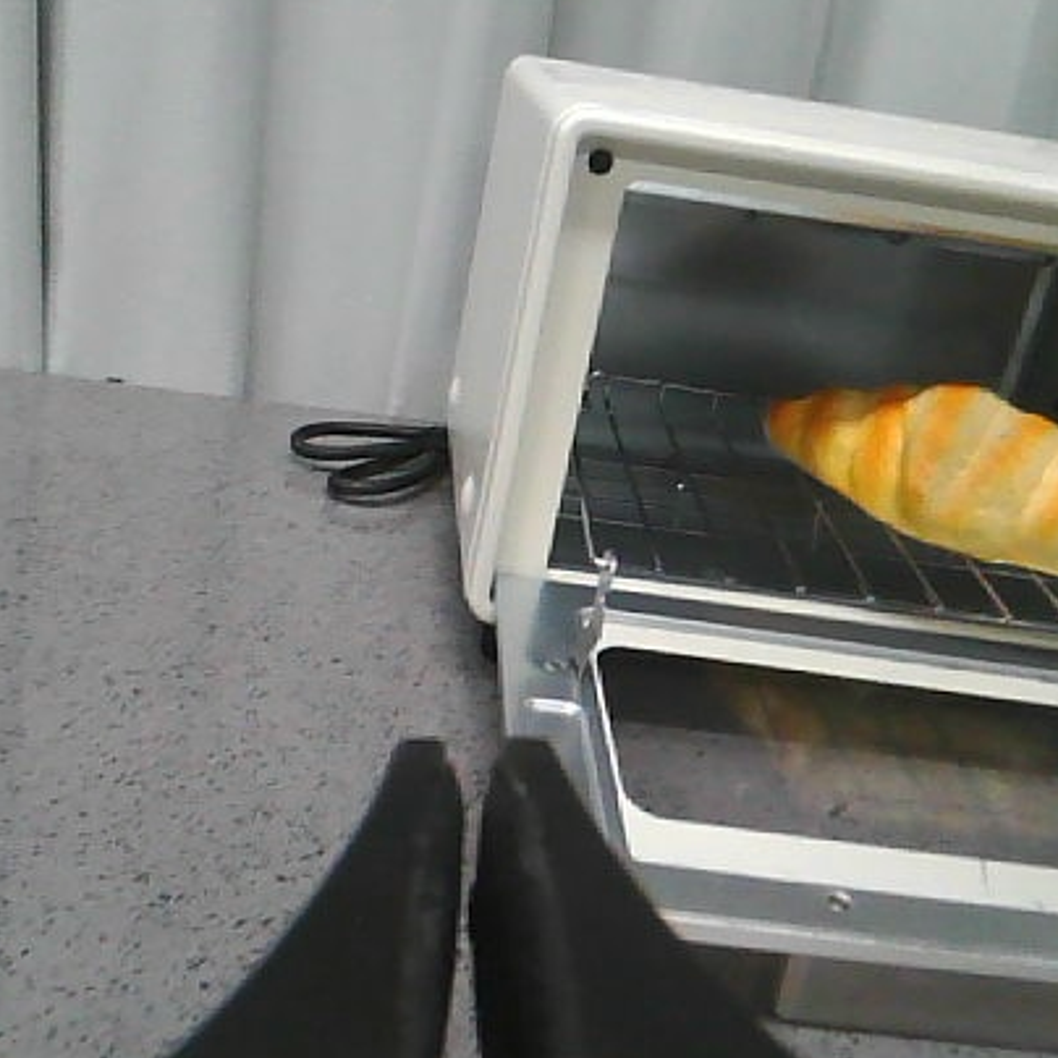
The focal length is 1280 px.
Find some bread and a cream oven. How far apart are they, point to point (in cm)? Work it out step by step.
Bread: at (967, 472), depth ≈ 44.2 cm
Cream oven: at (967, 800), depth ≈ 44.0 cm
Gap in the image plane ≈ 11.1 cm
Depth gap = 44.2 - 44.0 = 0.2 cm
Total distance = √(gap in the image plane² + depth gap²) = √(11.1² + 0.2²) = 11.1 cm
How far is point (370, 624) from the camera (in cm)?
49.6
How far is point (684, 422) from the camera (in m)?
0.636
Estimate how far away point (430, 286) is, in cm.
68.9
